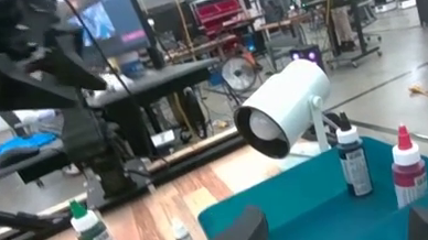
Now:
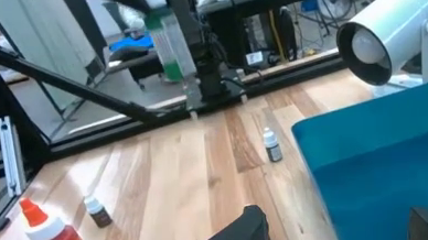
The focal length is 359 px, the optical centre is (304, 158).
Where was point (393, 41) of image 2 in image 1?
[287, 117]
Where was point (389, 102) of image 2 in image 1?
[294, 174]
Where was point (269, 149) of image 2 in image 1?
out of view
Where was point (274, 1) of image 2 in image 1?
[174, 85]
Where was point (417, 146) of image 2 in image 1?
[323, 212]
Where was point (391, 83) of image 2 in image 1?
[293, 153]
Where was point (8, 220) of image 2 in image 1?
out of view
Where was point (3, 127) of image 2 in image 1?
out of view
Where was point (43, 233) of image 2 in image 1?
out of view
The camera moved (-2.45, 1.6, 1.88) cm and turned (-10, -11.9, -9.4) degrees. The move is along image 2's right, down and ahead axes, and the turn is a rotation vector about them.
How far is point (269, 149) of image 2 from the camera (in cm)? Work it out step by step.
Match in image 1: out of view, so can't triangulate
Estimated depth ≈ 50.0 cm
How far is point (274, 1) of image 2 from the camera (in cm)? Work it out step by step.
Match in image 1: (174, 85)
Lens distortion: small
With the camera's turn undone = (174, 85) rotated by (10, 11.9, 9.4) degrees = (267, 7)
Disparity in x = 267 − 274 = -7 px, too small to triangulate
Estimated depth ≈ 127.0 cm
